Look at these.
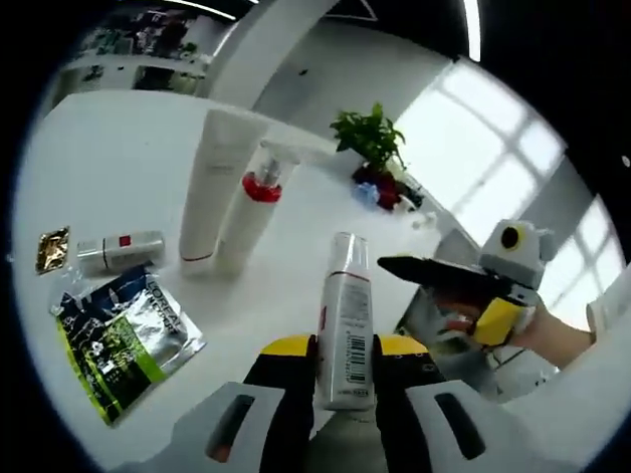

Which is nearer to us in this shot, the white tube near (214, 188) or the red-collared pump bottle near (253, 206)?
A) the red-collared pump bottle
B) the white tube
B) the white tube
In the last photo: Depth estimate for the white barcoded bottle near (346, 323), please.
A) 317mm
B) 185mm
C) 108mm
C) 108mm
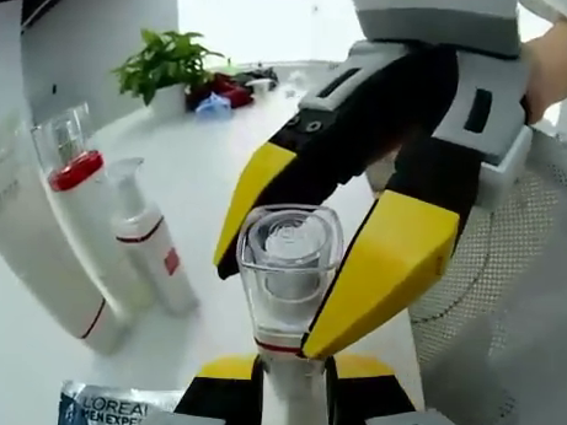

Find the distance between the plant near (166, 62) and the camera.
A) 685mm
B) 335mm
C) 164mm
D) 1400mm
A) 685mm
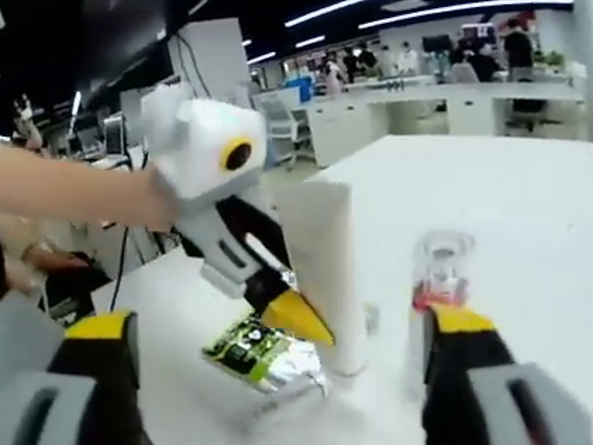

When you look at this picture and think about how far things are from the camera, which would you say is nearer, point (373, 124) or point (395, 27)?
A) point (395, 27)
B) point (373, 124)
B) point (373, 124)
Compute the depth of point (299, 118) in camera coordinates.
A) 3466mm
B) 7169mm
A) 3466mm
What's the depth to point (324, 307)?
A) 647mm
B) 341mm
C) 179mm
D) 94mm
C) 179mm
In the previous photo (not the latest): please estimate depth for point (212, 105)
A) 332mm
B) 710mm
B) 710mm
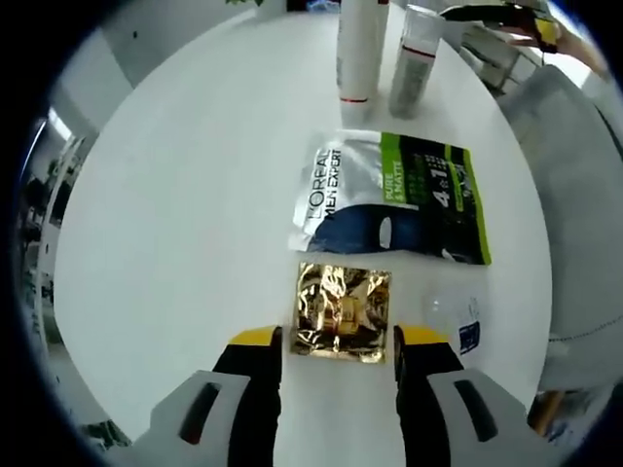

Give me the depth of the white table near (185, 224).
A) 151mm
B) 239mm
A) 151mm
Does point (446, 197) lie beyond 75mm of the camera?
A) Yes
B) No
A) Yes
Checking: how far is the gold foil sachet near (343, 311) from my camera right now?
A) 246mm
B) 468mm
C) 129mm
C) 129mm
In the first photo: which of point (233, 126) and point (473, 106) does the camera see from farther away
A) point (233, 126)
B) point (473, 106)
B) point (473, 106)
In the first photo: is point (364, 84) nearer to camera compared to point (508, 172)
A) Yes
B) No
B) No
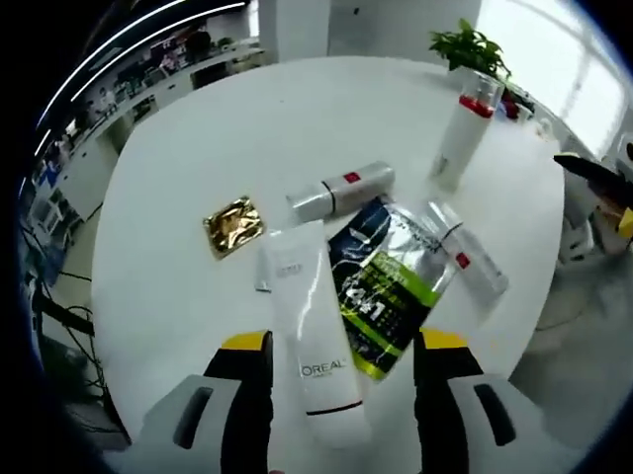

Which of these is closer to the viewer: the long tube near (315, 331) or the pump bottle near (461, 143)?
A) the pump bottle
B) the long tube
B) the long tube
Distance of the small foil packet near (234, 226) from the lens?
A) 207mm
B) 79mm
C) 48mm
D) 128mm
A) 207mm
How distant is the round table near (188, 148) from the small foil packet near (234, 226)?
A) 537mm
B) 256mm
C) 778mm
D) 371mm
B) 256mm
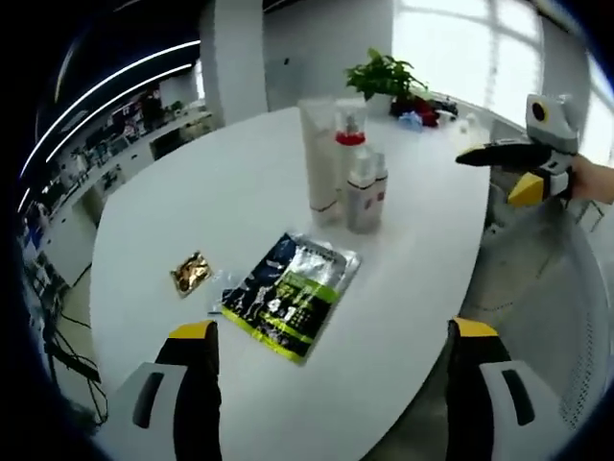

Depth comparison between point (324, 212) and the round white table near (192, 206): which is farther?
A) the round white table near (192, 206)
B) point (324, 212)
A) the round white table near (192, 206)
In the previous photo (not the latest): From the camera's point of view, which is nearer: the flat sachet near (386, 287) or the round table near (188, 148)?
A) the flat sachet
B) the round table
A) the flat sachet
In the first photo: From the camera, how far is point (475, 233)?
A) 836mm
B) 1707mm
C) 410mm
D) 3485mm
B) 1707mm
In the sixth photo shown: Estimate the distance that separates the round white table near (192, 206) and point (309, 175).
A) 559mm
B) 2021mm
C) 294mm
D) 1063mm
C) 294mm
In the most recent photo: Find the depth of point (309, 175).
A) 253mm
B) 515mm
A) 253mm
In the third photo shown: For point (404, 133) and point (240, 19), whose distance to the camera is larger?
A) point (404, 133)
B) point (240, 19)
B) point (240, 19)
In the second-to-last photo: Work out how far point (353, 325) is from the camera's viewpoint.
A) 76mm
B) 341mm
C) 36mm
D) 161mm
D) 161mm
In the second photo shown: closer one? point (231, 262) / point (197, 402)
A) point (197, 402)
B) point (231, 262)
A) point (197, 402)
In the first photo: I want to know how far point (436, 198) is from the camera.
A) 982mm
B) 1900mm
B) 1900mm
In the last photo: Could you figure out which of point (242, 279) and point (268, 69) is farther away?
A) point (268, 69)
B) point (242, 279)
A) point (268, 69)
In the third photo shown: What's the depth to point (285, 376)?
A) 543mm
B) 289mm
B) 289mm
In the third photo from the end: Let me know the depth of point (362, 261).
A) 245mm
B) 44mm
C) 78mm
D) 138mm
D) 138mm
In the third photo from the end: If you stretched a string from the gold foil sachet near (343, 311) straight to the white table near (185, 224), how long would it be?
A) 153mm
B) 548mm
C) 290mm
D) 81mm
A) 153mm
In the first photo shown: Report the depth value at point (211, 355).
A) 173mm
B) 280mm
A) 173mm
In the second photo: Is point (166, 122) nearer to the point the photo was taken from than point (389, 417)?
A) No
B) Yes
A) No
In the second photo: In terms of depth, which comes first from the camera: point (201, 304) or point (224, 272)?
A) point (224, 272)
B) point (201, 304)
A) point (224, 272)
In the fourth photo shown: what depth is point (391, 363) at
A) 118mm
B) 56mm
A) 118mm
